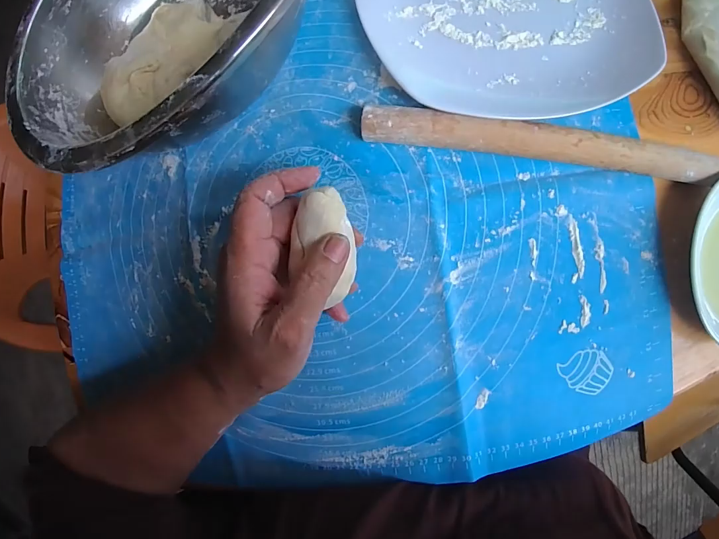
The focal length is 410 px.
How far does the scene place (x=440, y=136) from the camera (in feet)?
0.782

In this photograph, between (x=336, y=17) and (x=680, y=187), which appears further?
(x=336, y=17)

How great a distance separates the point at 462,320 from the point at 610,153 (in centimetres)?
14.7

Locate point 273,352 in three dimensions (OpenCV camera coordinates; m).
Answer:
(-0.045, 0.044, 0.206)

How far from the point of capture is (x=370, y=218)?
0.875 feet

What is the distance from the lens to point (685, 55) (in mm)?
219

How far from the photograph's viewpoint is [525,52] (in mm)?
243

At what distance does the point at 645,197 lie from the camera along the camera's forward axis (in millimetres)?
232

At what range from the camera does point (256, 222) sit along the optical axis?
0.710ft

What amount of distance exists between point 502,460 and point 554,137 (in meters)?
0.223

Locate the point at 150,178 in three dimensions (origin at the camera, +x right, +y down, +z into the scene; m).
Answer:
(-0.171, -0.067, 0.293)

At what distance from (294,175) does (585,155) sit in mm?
183

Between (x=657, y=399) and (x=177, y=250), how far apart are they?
0.378 m

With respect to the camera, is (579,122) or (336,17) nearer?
(579,122)

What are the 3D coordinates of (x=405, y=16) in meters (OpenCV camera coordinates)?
(0.029, -0.184, 0.254)

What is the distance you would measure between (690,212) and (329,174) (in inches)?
10.65

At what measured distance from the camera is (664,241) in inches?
9.10

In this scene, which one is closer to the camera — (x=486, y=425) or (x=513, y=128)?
(x=513, y=128)

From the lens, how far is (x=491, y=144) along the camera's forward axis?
0.767 ft

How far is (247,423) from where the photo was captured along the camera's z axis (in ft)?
0.923

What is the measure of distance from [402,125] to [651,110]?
0.195 m
